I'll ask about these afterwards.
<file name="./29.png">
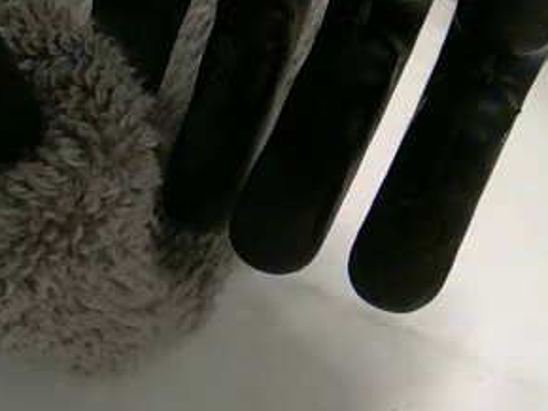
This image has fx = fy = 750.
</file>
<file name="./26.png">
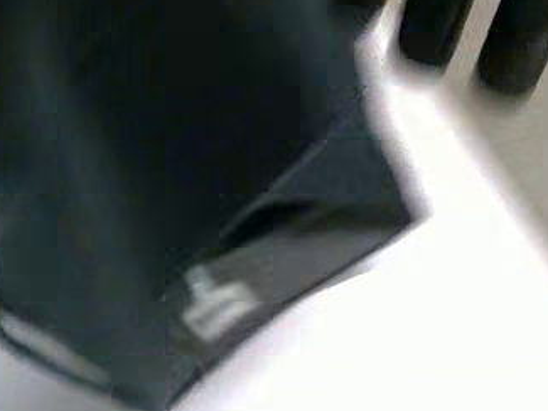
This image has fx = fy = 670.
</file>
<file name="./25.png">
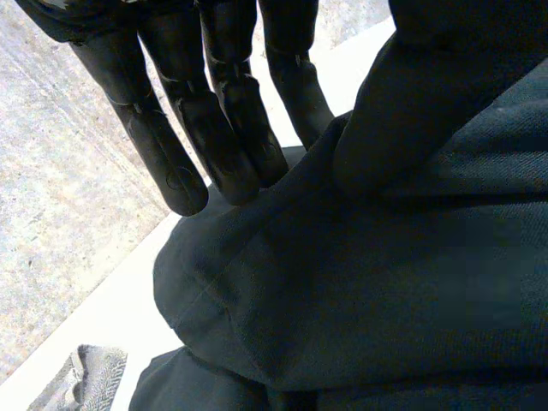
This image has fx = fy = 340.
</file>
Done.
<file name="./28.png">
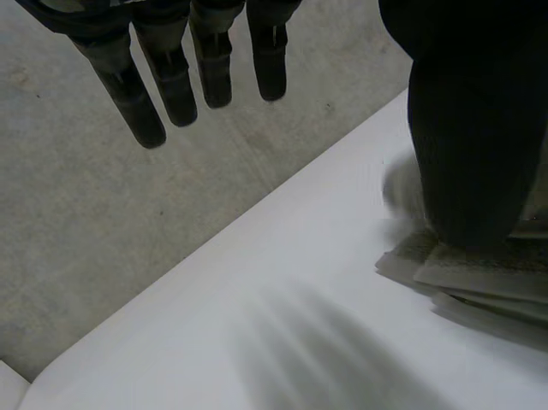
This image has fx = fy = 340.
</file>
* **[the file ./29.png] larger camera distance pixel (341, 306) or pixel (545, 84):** Pixel (545, 84).
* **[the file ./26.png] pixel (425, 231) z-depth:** 553 mm.
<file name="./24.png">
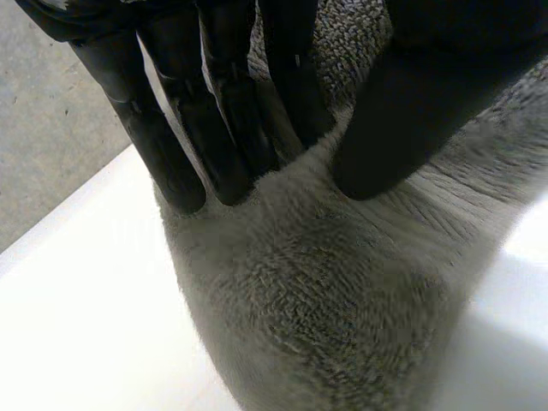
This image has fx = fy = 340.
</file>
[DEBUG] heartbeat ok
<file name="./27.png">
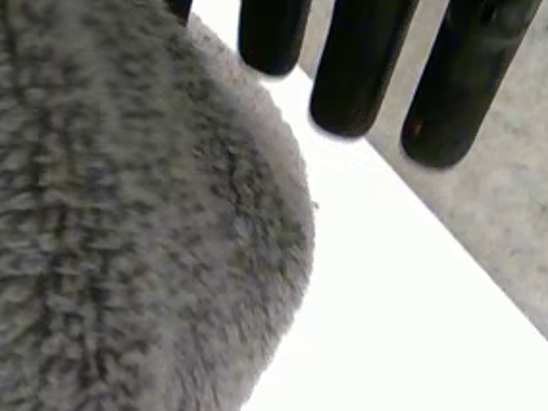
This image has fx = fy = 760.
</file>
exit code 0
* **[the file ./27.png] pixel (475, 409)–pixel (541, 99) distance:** 320 mm.
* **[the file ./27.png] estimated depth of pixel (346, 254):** 373 mm.
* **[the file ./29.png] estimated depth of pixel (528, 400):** 197 mm.
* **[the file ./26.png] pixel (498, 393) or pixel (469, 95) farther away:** Pixel (469, 95).
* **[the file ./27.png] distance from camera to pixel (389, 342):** 327 mm.
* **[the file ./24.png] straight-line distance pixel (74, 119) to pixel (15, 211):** 172 mm.
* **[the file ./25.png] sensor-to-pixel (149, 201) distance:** 614 mm.
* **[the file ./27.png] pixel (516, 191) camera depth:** 608 mm.
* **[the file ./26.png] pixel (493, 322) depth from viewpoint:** 544 mm.
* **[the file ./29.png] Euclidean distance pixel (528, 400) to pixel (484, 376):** 13 mm.
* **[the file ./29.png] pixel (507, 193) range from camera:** 321 mm.
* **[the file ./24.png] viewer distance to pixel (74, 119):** 542 mm.
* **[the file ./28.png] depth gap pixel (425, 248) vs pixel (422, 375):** 85 mm.
